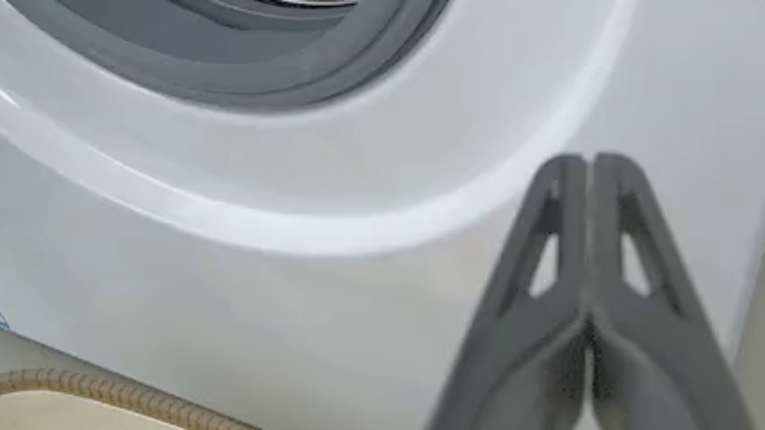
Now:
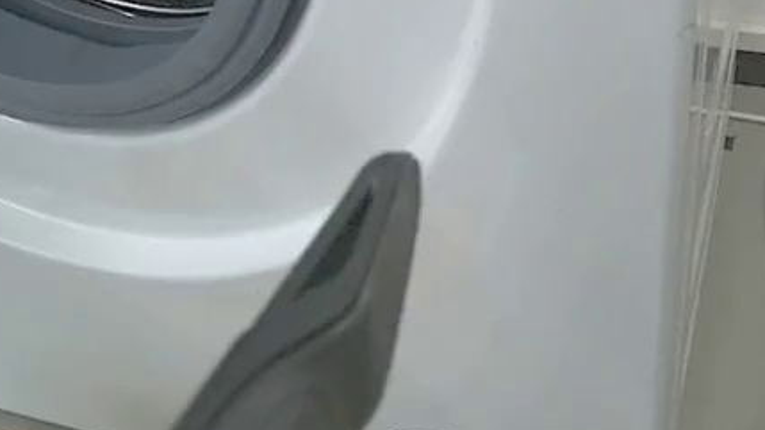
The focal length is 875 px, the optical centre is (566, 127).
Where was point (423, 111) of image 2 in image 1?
[533, 126]
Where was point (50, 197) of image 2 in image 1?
[158, 161]
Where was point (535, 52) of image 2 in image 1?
[657, 88]
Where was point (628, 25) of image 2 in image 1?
[749, 75]
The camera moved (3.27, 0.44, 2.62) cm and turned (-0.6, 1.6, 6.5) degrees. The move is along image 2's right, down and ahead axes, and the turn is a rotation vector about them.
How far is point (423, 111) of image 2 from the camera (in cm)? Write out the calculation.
In image 1: (533, 126)
Lens distortion: small
Corrected for the turn = (533, 126) rotated by (0.6, -1.6, -6.5) degrees = (508, 122)
Disparity in x = 508 − 423 = 85 px
Pixels from centre = 508 − 566 = -58 px
Depth = (focal length × move right − pixels from centre × move ahead) / disparity = (875 × 3.27 − (-58) × 2.62) / 85 = (2861.25 − (-151.96)) / 85 = 3013.21 / 85 = 35.4 cm
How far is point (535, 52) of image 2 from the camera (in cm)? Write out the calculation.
In image 1: (657, 88)
Lens distortion: small
Corrected for the turn = (657, 88) rotated by (0.6, -1.6, -6.5) degrees = (627, 70)
Disparity in x = 627 − 535 = 92 px
Pixels from centre = 627 − 566 = 61 px
Depth = (focal length × move right − pixels from centre × move ahead) / disparity = (875 × 3.27 − 61 × 2.62) / 92 = (2861.25 − 159.82) / 92 = 2701.43 / 92 = 29.4 cm
